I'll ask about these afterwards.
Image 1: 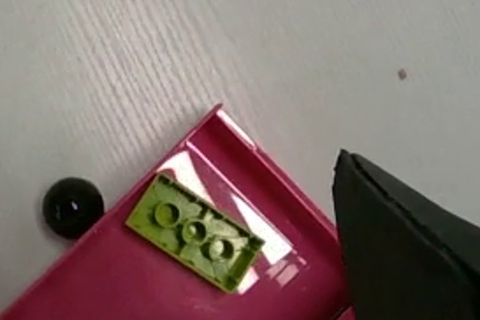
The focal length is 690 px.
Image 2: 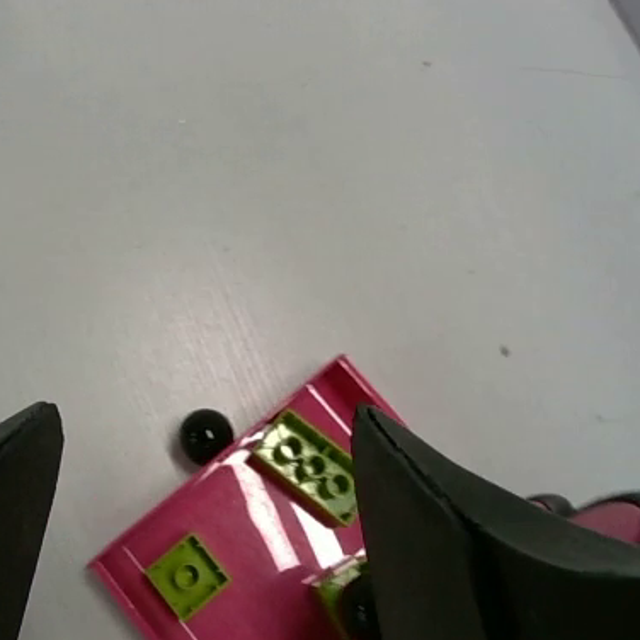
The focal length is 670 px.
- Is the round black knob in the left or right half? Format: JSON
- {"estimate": "left"}
